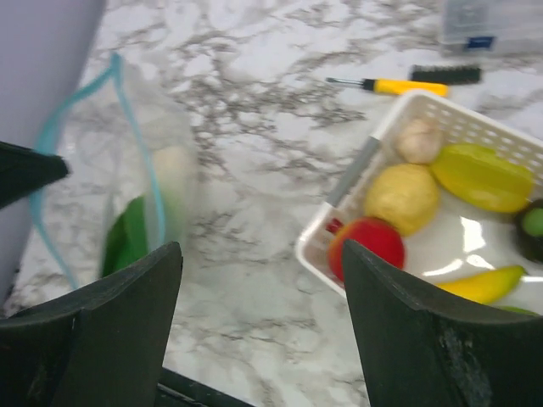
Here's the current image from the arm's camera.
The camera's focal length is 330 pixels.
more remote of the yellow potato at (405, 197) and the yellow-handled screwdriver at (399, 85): the yellow-handled screwdriver
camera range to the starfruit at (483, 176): 32.1 centimeters
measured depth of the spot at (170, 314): 13.1 centimeters
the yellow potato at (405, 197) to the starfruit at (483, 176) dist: 8.0 centimeters
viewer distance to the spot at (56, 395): 6.6 centimeters
